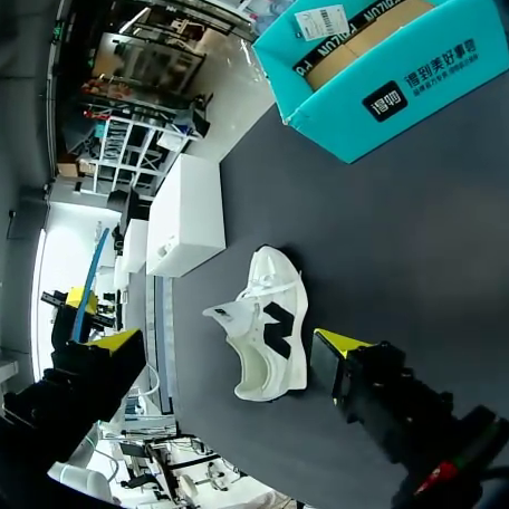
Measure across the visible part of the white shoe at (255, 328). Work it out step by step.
Physical span ≈ 14.7 cm
Opposite edges: (227, 340), (306, 308)
Apparent span = sqrt((306 - 227)^2 + (340 - 308)^2) = 85 px
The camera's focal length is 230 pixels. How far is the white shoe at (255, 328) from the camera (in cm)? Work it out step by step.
Depth = focal length * physical span / apparent span = 230 * 14.7 / 85 = 39.8 cm
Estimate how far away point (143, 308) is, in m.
1.562
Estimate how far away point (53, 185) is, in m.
4.015
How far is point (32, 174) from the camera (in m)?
3.332
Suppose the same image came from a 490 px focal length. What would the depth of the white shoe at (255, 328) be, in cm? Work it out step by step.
Depth = focal length * physical span / apparent span = 490 * 14.7 / 85 = 84.7 cm
